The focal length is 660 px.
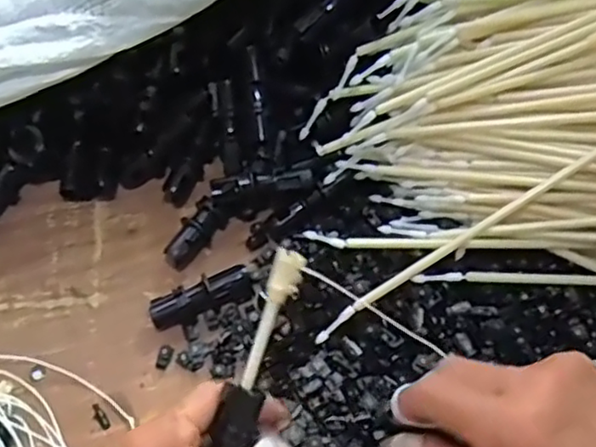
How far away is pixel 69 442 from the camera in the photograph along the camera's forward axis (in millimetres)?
398

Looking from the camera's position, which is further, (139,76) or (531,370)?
(139,76)

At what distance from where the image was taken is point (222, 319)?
1.407 ft

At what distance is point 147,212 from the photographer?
0.47 meters

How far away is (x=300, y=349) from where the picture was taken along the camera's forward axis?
0.41 metres

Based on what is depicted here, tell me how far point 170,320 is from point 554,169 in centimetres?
25.4

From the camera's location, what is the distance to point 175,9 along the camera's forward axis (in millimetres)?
390

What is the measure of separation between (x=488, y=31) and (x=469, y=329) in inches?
7.50

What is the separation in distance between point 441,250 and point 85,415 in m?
0.24

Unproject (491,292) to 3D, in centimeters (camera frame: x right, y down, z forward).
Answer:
(12.0, 4.3, 41.1)

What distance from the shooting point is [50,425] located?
40.1 cm

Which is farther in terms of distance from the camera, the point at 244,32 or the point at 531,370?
the point at 244,32

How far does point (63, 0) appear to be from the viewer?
1.283 feet

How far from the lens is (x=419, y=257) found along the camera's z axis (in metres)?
0.41

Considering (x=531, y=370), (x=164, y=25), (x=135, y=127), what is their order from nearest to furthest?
(x=531, y=370) → (x=164, y=25) → (x=135, y=127)

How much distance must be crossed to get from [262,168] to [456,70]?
144 mm

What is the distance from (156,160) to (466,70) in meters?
0.22

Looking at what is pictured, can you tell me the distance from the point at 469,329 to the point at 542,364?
0.12 m

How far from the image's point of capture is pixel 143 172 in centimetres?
45.8

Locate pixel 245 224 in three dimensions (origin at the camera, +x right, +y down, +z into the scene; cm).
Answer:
(-3.7, 0.1, 46.4)

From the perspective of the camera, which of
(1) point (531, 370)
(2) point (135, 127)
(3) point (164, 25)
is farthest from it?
(2) point (135, 127)

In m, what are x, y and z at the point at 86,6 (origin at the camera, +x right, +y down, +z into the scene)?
(-0.124, -0.127, 0.388)
